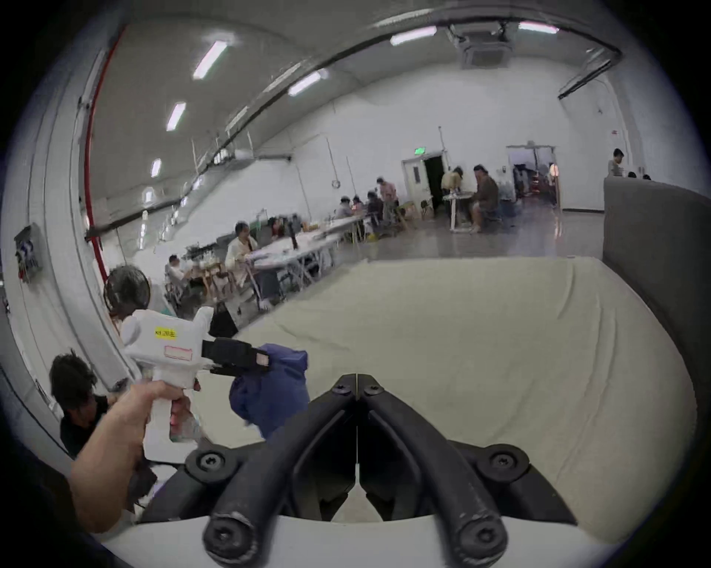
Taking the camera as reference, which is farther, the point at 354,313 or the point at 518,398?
the point at 354,313

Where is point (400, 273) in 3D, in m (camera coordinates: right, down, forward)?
(0.294, -0.071, 1.340)

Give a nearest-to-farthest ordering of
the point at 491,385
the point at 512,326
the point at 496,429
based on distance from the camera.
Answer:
the point at 496,429 < the point at 491,385 < the point at 512,326

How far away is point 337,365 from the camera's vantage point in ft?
2.214

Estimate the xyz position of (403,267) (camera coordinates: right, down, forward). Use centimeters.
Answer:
(32.8, -11.4, 142.2)

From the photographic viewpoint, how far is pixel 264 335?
3.230ft

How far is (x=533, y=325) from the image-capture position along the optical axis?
0.542 m

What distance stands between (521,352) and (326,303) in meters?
0.971

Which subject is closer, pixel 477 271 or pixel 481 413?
pixel 481 413

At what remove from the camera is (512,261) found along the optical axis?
105.5 centimetres

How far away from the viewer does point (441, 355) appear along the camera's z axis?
0.588m

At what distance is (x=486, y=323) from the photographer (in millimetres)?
650

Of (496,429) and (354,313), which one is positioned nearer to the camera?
(496,429)

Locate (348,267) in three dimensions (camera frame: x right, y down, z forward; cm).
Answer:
(-5.9, -15.0, 182.6)

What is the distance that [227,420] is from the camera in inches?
19.63

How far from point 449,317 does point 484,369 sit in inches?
11.59

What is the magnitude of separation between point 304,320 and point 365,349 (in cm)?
44.0

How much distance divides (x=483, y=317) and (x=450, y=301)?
18.8 cm

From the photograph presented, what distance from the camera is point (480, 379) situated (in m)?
0.457

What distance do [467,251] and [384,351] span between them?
2.984 m

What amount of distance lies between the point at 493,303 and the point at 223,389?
112.9cm

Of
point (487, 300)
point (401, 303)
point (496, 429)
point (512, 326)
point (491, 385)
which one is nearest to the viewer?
point (496, 429)

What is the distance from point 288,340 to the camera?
903 mm
